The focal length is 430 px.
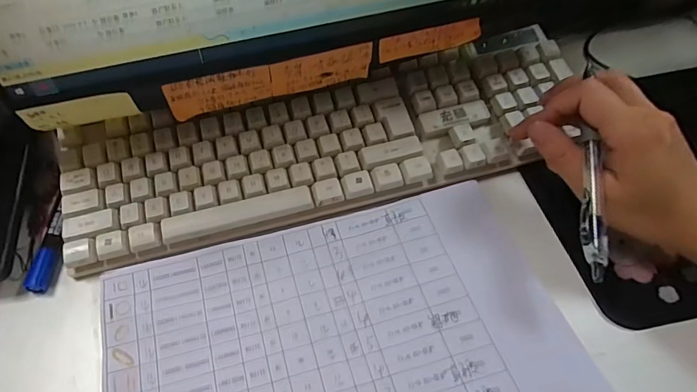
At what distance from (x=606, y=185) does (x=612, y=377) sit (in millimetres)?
117

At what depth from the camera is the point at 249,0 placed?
26.4cm

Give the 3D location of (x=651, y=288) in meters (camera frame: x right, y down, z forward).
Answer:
(0.200, 0.062, 0.320)

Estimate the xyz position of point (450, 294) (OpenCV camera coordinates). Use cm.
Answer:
(6.8, 6.7, 30.8)

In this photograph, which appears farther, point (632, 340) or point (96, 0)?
point (632, 340)

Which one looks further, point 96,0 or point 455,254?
point 455,254

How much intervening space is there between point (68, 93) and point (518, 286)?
33.5 cm

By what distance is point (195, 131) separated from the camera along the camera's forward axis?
0.333 m

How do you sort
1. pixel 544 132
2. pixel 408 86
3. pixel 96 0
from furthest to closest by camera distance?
pixel 408 86 → pixel 544 132 → pixel 96 0

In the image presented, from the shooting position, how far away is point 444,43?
0.327 meters

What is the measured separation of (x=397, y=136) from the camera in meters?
0.349

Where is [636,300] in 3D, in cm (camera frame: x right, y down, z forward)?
(18.9, 6.9, 31.7)

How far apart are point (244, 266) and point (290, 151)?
0.315ft

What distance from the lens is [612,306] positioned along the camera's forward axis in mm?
315

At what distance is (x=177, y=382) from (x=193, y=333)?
3.1 centimetres

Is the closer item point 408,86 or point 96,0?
point 96,0

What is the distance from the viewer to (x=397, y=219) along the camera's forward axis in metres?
0.336

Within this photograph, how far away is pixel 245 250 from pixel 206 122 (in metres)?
0.110

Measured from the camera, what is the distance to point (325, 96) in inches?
13.98

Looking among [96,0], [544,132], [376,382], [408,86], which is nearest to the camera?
[96,0]

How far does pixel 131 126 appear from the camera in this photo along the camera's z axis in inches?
13.07

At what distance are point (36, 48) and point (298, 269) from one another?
0.226 meters

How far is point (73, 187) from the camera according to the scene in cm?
30.6
